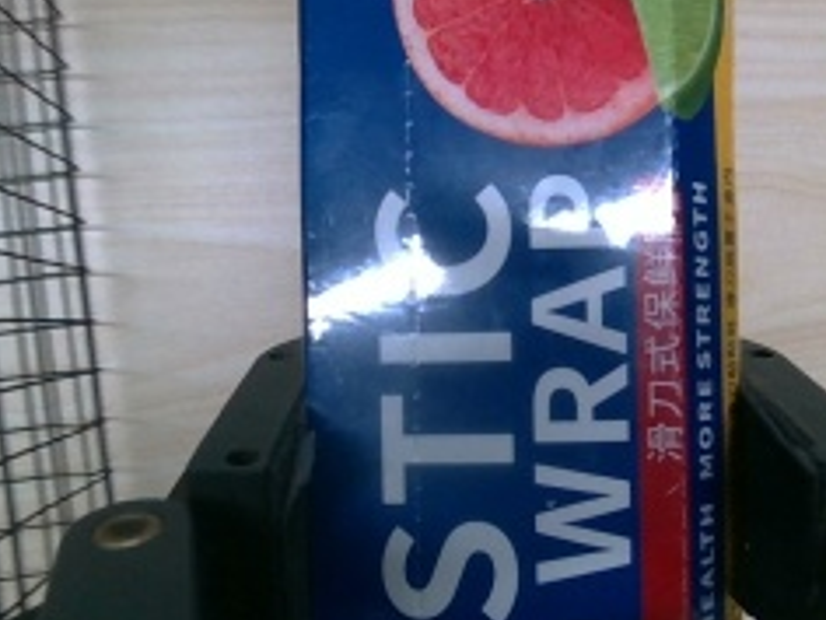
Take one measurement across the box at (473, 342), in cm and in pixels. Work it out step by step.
Real span ≈ 4.2 cm
Edges: (311, 344), (734, 341)
Span in the image = √((734 − 311)² + (344 − 341)²) = 423 px
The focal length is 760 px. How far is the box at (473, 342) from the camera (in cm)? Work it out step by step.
Depth = focal length × real span / span in the image = 760 × 4.2 / 423 = 7.5 cm
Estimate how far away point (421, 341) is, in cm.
7.4
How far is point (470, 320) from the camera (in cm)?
7.4
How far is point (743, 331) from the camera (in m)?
0.223
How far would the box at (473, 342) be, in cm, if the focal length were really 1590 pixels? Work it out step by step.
Depth = focal length × real span / span in the image = 1590 × 4.2 / 423 = 15.8 cm
